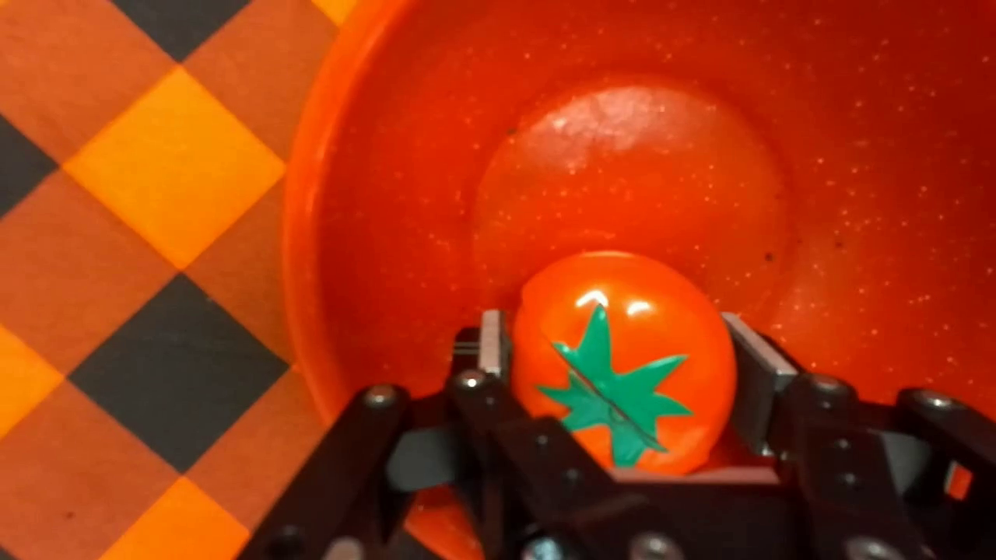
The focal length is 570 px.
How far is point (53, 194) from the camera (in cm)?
15.5
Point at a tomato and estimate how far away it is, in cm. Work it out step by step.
Location: (622, 299)
Edge pixels: (512, 349), (735, 372)
Size in the image = sqrt((735 - 512)**2 + (372 - 349)**2) = 224 px
Physical size ~ 5.6 cm
Depth = focal length * physical size / size in the image = 570 * 5.6 / 224 = 14.2 cm
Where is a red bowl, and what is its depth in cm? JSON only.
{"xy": [405, 171], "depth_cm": 14.5}
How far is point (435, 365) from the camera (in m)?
0.154
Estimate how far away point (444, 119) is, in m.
0.147
